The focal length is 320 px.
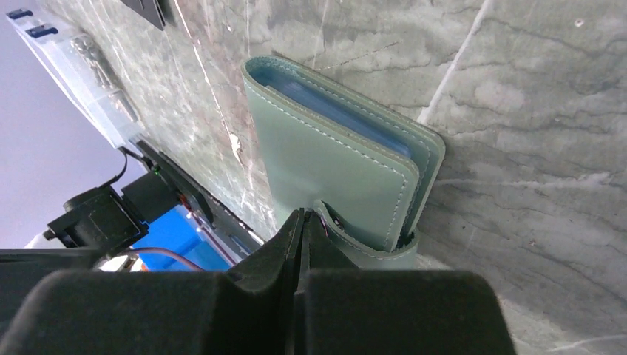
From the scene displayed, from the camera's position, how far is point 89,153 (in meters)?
0.65

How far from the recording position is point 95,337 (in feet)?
0.10

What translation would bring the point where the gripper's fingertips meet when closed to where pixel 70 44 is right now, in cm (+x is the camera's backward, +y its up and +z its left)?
(-18.6, 15.7, 25.7)

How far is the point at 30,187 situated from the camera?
60.0 centimetres

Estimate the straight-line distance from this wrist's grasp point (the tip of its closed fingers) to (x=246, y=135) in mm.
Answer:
68

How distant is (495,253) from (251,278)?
0.07m

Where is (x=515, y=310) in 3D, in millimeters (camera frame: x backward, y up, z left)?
(-98, -42, -61)

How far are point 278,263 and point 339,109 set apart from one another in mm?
54

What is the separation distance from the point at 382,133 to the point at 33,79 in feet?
2.24

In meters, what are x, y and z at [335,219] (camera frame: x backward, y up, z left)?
(-0.136, -0.018, -0.007)

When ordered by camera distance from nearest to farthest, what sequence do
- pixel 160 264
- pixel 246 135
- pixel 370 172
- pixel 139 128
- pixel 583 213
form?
pixel 583 213
pixel 370 172
pixel 246 135
pixel 139 128
pixel 160 264

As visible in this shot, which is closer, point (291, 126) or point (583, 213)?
point (583, 213)

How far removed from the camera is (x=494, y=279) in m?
0.10

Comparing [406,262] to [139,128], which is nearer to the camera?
[406,262]

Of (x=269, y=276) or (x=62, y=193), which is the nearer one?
(x=269, y=276)

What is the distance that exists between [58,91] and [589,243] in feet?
2.45

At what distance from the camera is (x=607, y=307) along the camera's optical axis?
0.07 meters

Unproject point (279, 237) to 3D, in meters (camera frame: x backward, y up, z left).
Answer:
(-0.107, -0.020, 0.013)

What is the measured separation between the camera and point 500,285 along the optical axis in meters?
0.10

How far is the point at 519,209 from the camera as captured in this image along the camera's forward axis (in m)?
0.08

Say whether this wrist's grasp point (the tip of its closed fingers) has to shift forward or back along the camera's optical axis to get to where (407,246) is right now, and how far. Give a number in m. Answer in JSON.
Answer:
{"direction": "back", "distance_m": 0.035}

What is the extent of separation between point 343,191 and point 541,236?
6.3cm

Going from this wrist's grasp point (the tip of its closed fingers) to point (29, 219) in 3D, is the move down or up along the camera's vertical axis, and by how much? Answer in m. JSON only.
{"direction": "down", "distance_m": 0.066}

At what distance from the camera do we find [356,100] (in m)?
0.10

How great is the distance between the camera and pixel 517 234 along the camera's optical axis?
0.268 ft

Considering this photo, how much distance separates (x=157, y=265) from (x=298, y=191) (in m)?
0.56

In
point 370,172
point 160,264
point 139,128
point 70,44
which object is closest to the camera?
point 370,172
